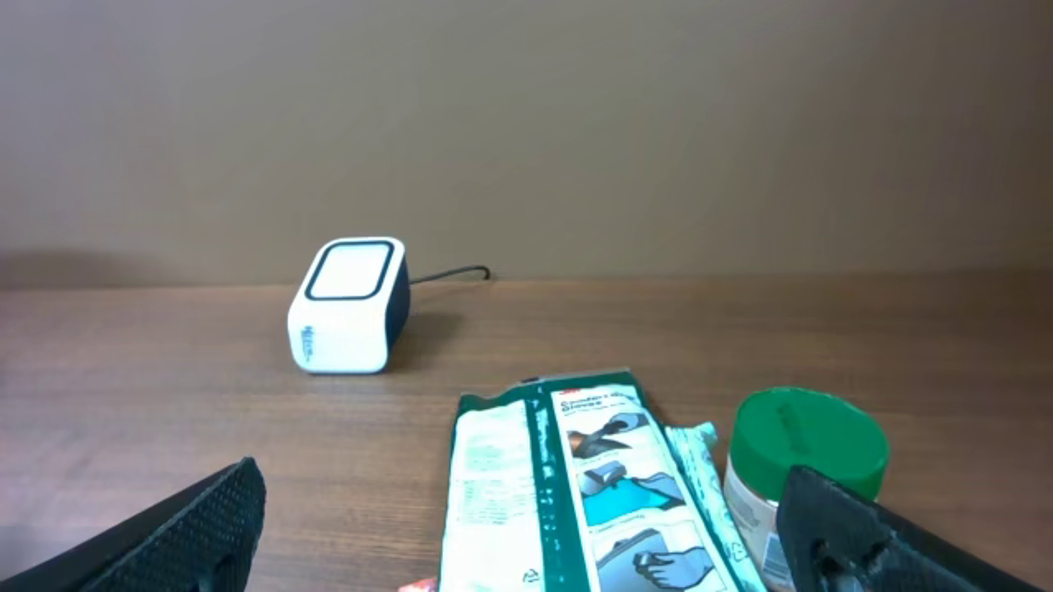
- If the green-lidded jar were moved halfway toward the white barcode scanner, would it then be left of the white barcode scanner in the camera's view?
= no
- If the photo is rotated 90 degrees clockwise, which ends up farther left: the white barcode scanner or the green-lidded jar?
= the green-lidded jar
- If a flash went off at the camera, which object would its light reach first, the white barcode scanner or the green-lidded jar?
= the green-lidded jar
- A robot ignoring depth compares the image sizes of the white barcode scanner and the green-lidded jar. Would it underestimate or overestimate the true size of the green-lidded jar relative to the white barcode scanner?
= overestimate
- Should a centred tool travel towards or away from the left side of the frame to grab the green-lidded jar?
= away from
- Would a gripper entering from the right border of the photo reach the white barcode scanner sooner than one entering from the left border?
= no
